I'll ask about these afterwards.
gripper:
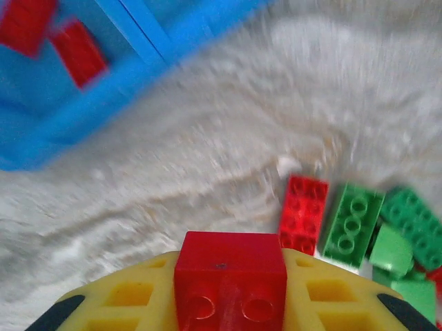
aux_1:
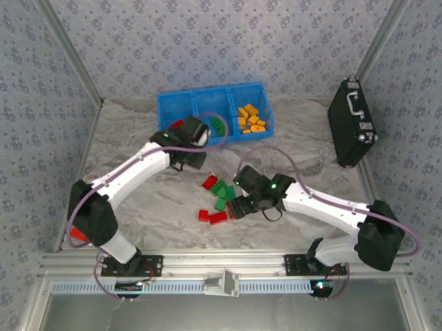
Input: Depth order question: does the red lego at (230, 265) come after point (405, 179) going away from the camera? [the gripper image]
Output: no
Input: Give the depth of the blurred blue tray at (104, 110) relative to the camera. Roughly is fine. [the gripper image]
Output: around 22 centimetres
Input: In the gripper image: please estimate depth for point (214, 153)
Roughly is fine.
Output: around 25 centimetres
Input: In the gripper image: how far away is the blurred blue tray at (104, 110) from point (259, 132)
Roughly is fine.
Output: around 13 centimetres
